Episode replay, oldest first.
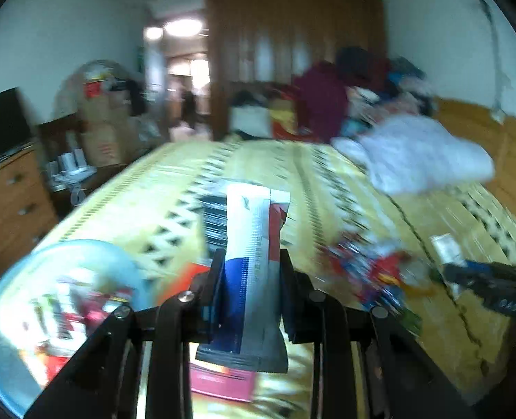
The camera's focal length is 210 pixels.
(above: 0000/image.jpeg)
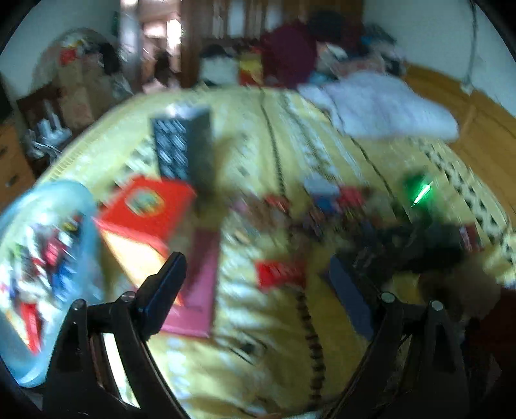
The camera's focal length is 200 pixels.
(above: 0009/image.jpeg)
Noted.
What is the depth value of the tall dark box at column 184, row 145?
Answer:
11.1 in
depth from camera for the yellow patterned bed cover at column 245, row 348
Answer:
7.9 in
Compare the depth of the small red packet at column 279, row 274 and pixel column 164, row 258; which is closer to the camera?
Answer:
Pixel column 164, row 258
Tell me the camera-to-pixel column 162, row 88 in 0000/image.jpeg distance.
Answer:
83.4 in
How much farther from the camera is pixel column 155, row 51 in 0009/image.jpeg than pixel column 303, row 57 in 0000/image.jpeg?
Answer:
46.8 in
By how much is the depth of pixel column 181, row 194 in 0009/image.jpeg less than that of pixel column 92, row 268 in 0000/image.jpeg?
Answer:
3.8 in
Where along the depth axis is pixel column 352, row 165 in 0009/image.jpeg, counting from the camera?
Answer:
21.8 in
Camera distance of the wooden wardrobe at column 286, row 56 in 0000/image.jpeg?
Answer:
65.4 in
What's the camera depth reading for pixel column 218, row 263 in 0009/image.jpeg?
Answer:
11.8 in
